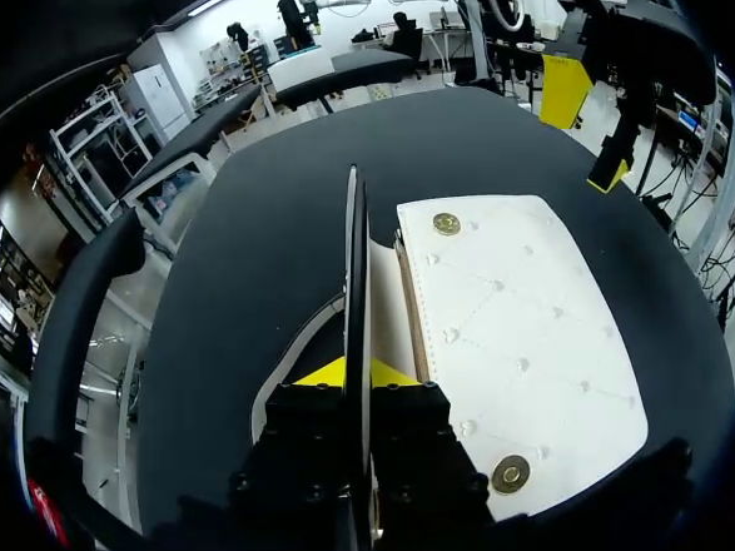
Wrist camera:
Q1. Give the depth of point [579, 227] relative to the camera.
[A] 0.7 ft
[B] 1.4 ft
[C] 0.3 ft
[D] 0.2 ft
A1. A

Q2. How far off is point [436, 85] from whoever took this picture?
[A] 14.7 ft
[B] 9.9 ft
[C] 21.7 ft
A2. B

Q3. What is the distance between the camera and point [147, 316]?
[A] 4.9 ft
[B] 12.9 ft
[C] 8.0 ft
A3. A

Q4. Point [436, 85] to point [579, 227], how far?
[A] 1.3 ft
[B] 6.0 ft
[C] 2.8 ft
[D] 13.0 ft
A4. D

